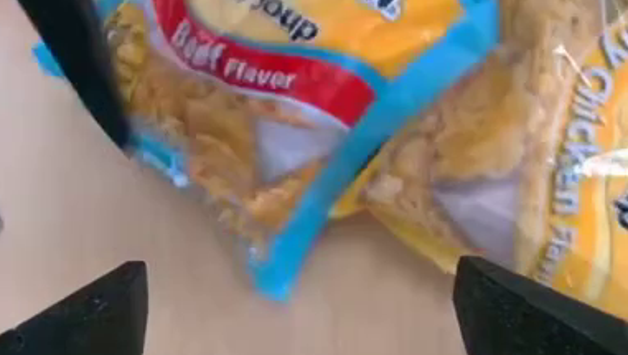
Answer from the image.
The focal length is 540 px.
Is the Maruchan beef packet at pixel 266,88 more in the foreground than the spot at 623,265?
No

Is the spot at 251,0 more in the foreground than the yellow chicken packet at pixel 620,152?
No

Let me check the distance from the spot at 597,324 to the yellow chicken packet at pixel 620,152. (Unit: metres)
Approx. 0.098 metres

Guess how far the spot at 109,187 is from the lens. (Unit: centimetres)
Approx. 21.4 centimetres

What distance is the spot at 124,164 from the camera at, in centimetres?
Approx. 21.7 centimetres

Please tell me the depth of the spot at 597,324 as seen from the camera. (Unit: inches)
Approx. 3.1 inches

